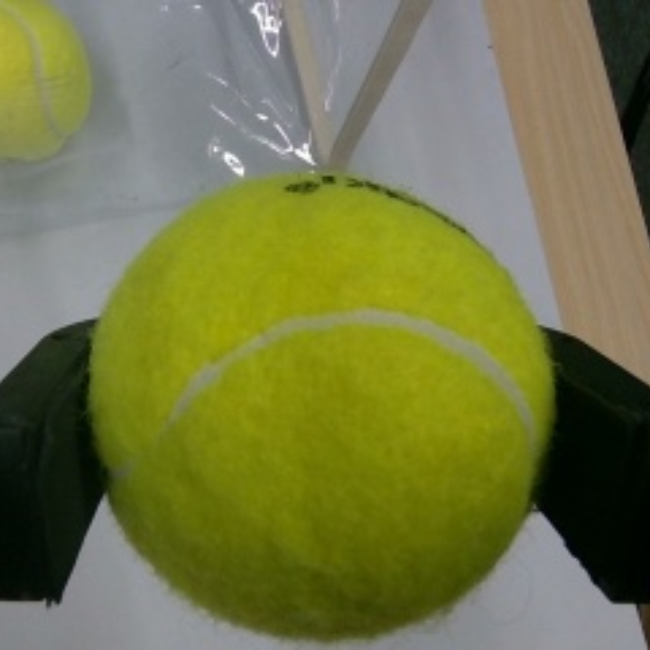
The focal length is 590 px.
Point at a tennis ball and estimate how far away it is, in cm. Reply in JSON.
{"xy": [323, 369], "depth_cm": 6.4}
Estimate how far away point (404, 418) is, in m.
0.063
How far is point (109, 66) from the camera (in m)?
0.280
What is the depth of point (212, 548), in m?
0.067
